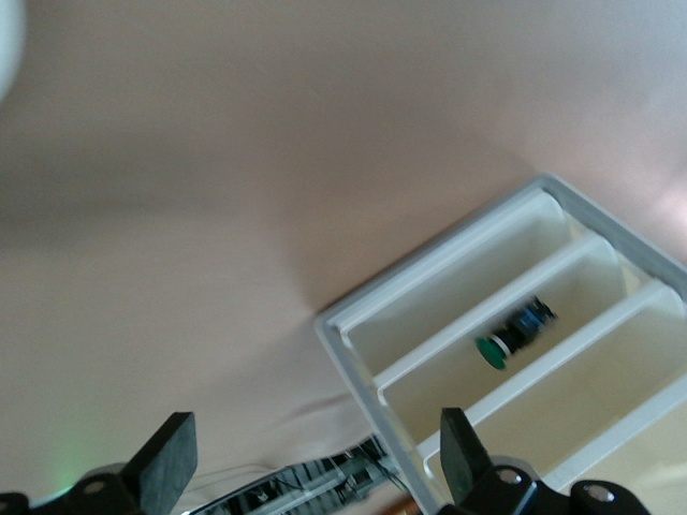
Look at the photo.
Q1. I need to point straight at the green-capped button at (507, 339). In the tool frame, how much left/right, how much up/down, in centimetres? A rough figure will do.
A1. 17 centimetres to the right, 3 centimetres down.

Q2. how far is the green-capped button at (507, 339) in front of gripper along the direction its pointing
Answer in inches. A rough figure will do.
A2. About 9 inches.

